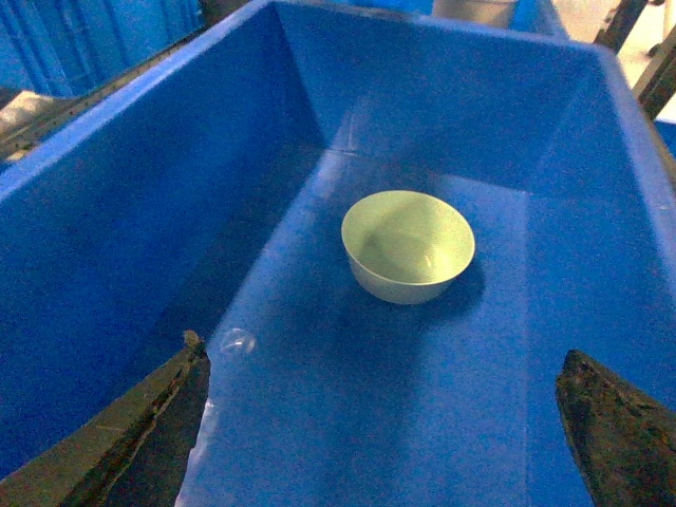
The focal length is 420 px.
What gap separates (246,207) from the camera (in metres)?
0.463

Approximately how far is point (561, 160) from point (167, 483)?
0.439m

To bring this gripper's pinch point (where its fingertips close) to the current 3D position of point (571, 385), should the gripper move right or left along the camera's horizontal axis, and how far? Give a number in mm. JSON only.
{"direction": "right", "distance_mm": 41}

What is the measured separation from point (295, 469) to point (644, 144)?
32.2 cm

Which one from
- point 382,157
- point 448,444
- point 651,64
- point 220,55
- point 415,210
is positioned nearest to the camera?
point 448,444

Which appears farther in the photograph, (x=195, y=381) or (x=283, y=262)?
(x=283, y=262)

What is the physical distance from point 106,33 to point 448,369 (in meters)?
0.702

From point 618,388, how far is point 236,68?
40.1 cm

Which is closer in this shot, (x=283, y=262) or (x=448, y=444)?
(x=448, y=444)

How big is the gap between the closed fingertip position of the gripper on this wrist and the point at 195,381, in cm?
4.3

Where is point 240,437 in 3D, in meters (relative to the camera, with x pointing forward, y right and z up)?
(0.299, -0.077, -0.125)

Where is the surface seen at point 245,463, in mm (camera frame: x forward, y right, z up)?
(287, -71, -138)

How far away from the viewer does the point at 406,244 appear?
0.432 m

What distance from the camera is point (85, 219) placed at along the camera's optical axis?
251 millimetres

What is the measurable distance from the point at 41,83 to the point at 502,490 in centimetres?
77.0

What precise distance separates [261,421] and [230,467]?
3.6 centimetres

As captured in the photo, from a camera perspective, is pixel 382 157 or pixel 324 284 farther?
pixel 382 157

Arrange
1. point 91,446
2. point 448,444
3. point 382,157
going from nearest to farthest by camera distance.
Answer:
point 91,446 < point 448,444 < point 382,157

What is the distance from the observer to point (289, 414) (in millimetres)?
313

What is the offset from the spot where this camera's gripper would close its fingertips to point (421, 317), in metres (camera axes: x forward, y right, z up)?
(0.278, 0.057, -0.027)

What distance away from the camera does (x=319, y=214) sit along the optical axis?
0.464 m

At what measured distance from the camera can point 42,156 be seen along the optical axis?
22.5 centimetres

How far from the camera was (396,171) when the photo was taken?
1.720 feet

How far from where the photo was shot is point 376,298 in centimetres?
39.0

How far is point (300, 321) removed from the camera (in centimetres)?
36.9

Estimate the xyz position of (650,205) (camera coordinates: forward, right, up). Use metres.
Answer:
(0.236, 0.169, 0.032)

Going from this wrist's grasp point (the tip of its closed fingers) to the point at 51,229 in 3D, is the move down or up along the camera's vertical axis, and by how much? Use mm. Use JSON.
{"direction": "up", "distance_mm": 41}
